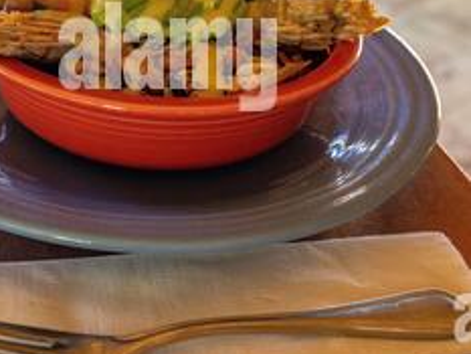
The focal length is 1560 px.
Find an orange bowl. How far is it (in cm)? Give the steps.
Position in the image: (162, 118)
Opposite edges: (17, 118), (308, 114)
Span in pixels = √((308 - 17)² + (118 - 114)²) = 291 px
Actual span ≈ 11.7 cm
Distance from the camera = focal length · actual span / span in pixels = 1560 · 11.7 / 291 = 62.7 cm
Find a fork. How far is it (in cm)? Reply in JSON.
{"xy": [120, 350], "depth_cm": 56.0}
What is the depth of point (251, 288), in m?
0.600
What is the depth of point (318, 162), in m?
0.644
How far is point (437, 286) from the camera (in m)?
0.601
